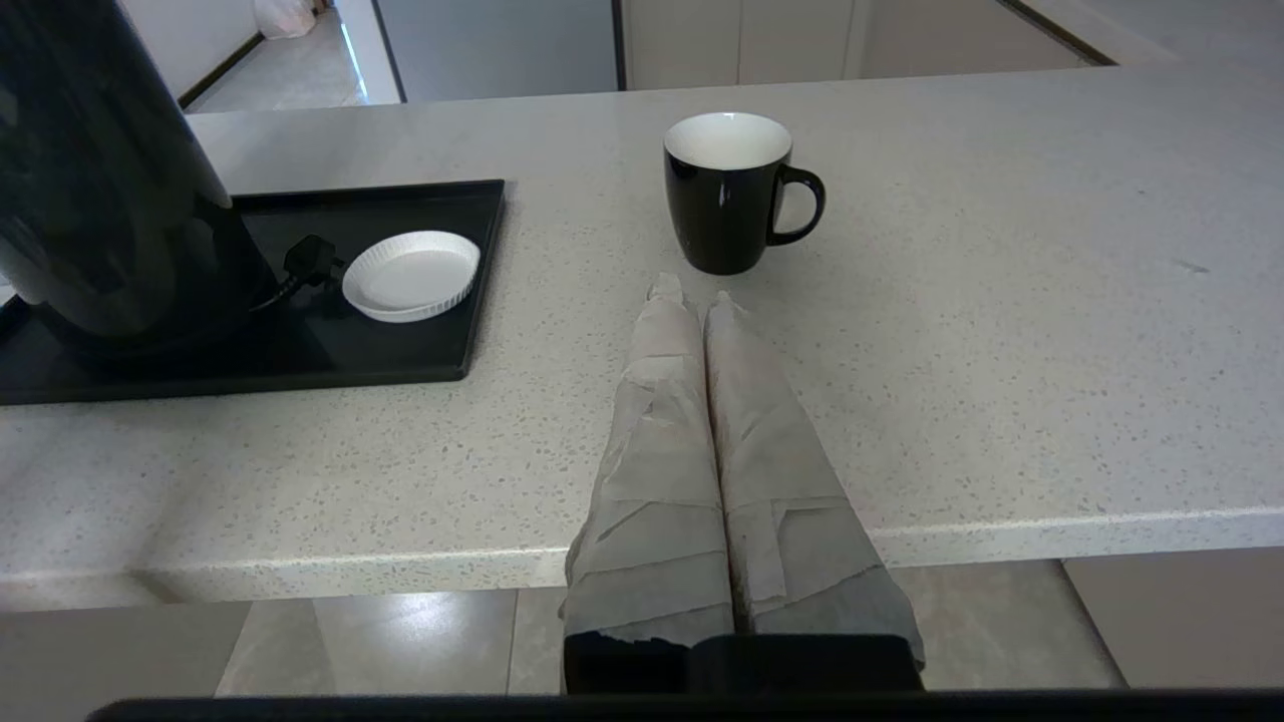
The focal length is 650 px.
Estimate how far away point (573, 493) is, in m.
0.353
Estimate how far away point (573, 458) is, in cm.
36.9
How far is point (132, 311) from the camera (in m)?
0.418
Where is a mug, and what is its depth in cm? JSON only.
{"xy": [729, 190], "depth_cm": 42.7}
